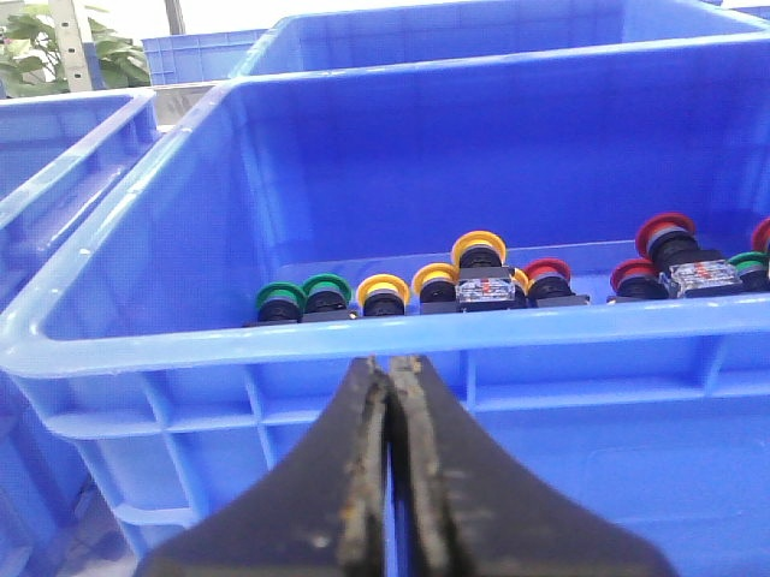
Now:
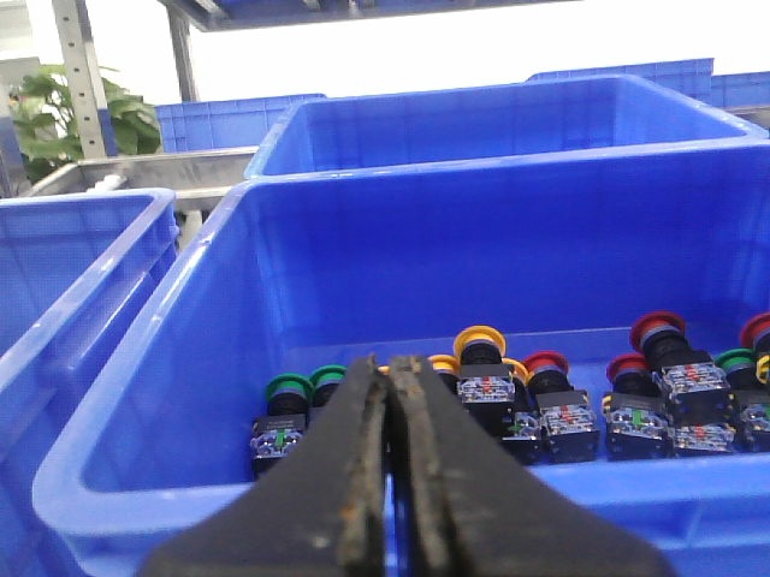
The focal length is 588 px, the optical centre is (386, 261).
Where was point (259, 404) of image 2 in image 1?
[249, 312]
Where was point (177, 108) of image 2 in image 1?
[165, 42]
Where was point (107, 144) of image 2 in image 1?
[94, 80]
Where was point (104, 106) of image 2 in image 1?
[89, 41]
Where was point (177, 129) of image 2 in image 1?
[166, 64]
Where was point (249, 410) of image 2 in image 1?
[239, 316]
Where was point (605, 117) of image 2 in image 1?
[614, 30]
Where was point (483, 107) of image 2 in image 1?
[484, 23]
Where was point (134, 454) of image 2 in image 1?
[106, 325]
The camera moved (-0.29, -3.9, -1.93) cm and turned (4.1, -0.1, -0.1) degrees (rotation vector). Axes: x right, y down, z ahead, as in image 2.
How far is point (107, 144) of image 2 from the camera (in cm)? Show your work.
Same point in image 1: (94, 80)
Lens distortion: small
With the camera's turn undone = (94, 80) rotated by (-4.1, 0.1, 0.1) degrees = (101, 125)
Shift in y = 125 − 144 = -19 px
Pixels from centre = 125 − 261 = -136 px
Depth = (focal length × move down − pixels from centre × move ahead) ÷ shift = (588 × (-3.9) − (-136) × (-1.93)) ÷ (-19) = (-2293.2 − 262.48) ÷ (-19) = -2555.68 ÷ (-19) = 134.5 cm
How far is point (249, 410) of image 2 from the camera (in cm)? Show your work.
Same point in image 1: (239, 316)
Lens distortion: small
With the camera's turn undone = (239, 316) rotated by (-4.1, 0.1, 0.1) degrees = (239, 359)
Shift in y = 359 − 410 = -51 px
Pixels from centre = 359 − 261 = 98 px
Depth = (focal length × move down − pixels from centre × move ahead) ÷ shift = (588 × (-3.9) − 98 × (-1.93)) ÷ (-51) = (-2293.2 − (-189.14)) ÷ (-51) = -2104.06 ÷ (-51) = 41.3 cm
